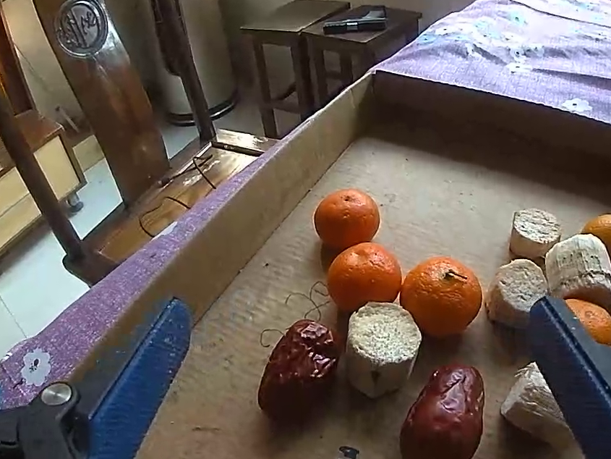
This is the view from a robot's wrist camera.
(1) Which way would a fan aimed from the orange at (439, 291) at the dark red date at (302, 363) push the air, right or left as seen by the camera?
Solution: Left
(2) The arm sets a ruler down so it separates the orange at (439, 291) from the dark red date. Which side of the ruler is the dark red date on in the image, left or right?
Solution: Left
